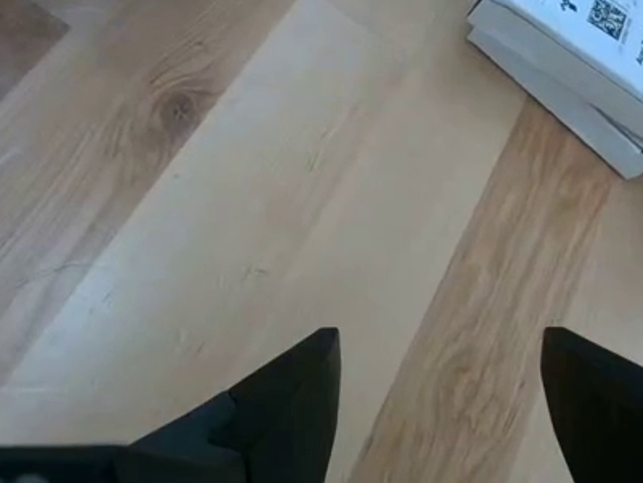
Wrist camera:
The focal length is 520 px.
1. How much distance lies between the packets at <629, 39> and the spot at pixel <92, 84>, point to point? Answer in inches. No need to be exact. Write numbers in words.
Seven inches
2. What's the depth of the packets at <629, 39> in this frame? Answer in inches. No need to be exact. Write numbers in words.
Six inches
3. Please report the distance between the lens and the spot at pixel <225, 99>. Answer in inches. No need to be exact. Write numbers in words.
Six inches
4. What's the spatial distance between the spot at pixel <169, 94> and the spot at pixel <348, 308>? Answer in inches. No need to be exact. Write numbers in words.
Three inches
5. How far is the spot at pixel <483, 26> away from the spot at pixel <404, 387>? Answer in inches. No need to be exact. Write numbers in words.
Five inches
